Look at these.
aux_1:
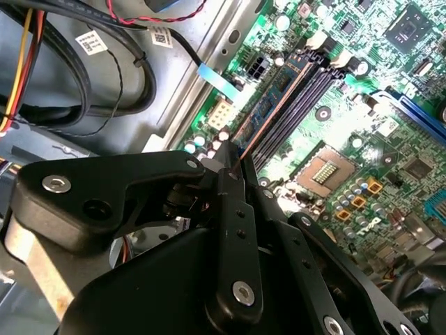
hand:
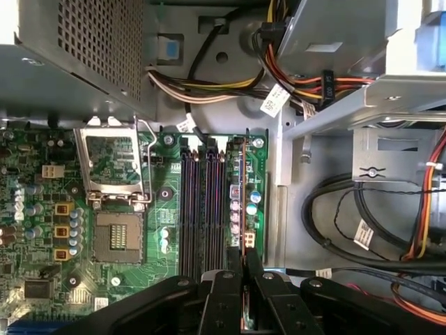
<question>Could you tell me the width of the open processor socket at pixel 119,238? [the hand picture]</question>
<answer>39mm</answer>
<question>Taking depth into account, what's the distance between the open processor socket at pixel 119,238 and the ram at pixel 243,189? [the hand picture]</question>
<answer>108mm</answer>
